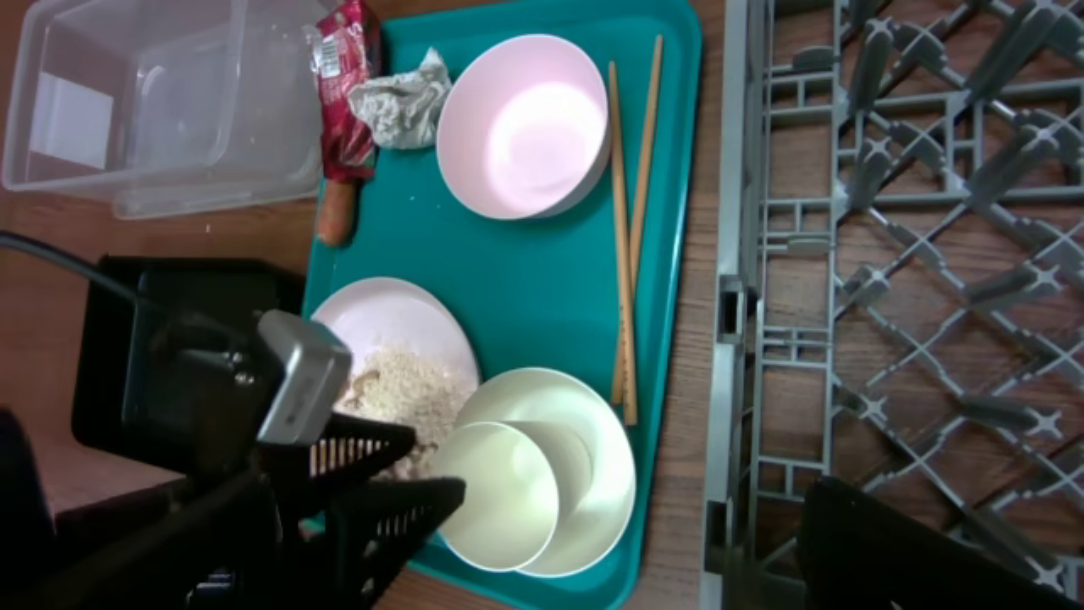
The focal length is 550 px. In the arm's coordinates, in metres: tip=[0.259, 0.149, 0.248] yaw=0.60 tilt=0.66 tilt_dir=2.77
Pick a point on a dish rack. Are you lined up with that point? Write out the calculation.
Dish rack: pixel (898, 380)
Spot straight below the gripper: (710, 401)
Error right in the picture ≈ 0.096 m
Error up in the picture ≈ 0.014 m
Picture right, in the arm's axes = (cos(yaw), sin(yaw)) = (cos(0.60), sin(0.60)) = (0.825, 0.565)
Picture up, in the arm's axes = (-sin(yaw), cos(yaw)) = (-0.565, 0.825)
Move = error right × picture right + error up × picture up = 0.096 × (0.825, 0.565) + 0.014 × (-0.565, 0.825) = (0.071, 0.066) m
Target = tip + move = (0.259, 0.149) + (0.071, 0.066) = (0.330, 0.215) m
Distance to move = √(0.071² + 0.066²) = 0.097 m
Lined up (within 0.02 m)? 0.097 ≥ 0.02, so no
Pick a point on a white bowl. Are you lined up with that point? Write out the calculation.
White bowl: pixel (532, 395)
Spot straight below the gripper: (710, 401)
Error right in the picture ≈ -0.096 m
Error up in the picture ≈ 0.004 m
Picture right, in the arm's axes = (cos(yaw), sin(yaw)) = (cos(0.60), sin(0.60)) = (0.825, 0.565)
Picture up, in the arm's axes = (-sin(yaw), cos(yaw)) = (-0.565, 0.825)
Move = error right × picture right + error up × picture up = -0.096 × (0.825, 0.565) + 0.004 × (-0.565, 0.825) = (-0.081, -0.051) m
Target = tip + move = (0.259, 0.149) + (-0.081, -0.051) = (0.178, 0.098) m
Distance to move = √((-0.081)² + (-0.051)²) = 0.096 m
Lined up (within 0.02 m)? 0.096 ≥ 0.02, so no
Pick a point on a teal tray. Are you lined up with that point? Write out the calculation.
Teal tray: pixel (520, 277)
Spot straight below the gripper: (710, 401)
Error right in the picture ≈ -0.125 m
Error up in the picture ≈ 0.082 m
Picture right, in the arm's axes = (cos(yaw), sin(yaw)) = (cos(0.60), sin(0.60)) = (0.825, 0.565)
Picture up, in the arm's axes = (-sin(yaw), cos(yaw)) = (-0.565, 0.825)
Move = error right × picture right + error up × picture up = -0.125 × (0.825, 0.565) + 0.082 × (-0.565, 0.825) = (-0.149, -0.003) m
Target = tip + move = (0.259, 0.149) + (-0.149, -0.003) = (0.110, 0.146) m
Distance to move = √((-0.149)² + (-0.003)²) = 0.149 m
Lined up (within 0.02 m)? 0.149 ≥ 0.02, so no
